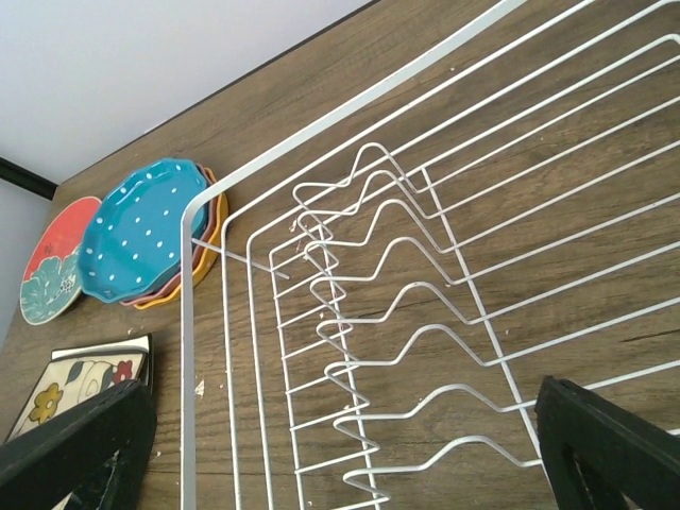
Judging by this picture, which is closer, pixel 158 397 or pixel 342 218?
pixel 342 218

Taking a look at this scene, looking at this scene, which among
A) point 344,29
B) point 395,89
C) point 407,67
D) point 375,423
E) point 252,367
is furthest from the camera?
point 344,29

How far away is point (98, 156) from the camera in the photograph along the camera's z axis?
0.816 metres

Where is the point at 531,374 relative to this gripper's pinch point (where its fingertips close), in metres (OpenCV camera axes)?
(0.127, 0.045, 0.178)

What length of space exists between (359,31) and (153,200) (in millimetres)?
338

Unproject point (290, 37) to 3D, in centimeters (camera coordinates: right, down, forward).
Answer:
(-6.9, -31.7, 60.1)

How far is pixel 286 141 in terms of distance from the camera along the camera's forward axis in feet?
1.038

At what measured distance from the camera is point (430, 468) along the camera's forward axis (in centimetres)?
28.4

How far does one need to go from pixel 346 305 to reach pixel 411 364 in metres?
0.081

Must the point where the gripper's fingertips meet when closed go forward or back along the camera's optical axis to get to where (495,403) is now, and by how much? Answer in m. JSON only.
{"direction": "forward", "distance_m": 0.184}

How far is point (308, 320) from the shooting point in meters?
0.385

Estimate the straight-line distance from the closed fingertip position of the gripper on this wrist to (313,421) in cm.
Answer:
24.5

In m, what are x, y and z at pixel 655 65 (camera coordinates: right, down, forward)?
(0.237, -0.142, 0.307)

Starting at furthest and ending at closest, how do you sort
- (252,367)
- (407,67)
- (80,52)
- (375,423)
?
(80,52), (252,367), (375,423), (407,67)

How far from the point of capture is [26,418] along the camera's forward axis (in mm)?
506

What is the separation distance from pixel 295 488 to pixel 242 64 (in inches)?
23.01

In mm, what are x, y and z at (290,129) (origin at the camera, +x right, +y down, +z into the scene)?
(-58, -155, 511)

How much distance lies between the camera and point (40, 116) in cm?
71.7

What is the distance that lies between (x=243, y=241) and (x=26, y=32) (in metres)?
0.458

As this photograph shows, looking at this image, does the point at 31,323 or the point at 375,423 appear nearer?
the point at 375,423

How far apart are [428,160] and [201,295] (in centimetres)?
29.1

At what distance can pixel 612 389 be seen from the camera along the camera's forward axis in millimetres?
249

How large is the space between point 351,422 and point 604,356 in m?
0.184

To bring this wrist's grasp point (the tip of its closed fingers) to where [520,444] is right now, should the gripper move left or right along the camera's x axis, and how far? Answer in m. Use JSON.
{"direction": "right", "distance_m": 0.115}

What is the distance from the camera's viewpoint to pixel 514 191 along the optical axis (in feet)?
1.076

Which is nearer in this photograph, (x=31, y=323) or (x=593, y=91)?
(x=593, y=91)

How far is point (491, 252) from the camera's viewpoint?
1.050 feet
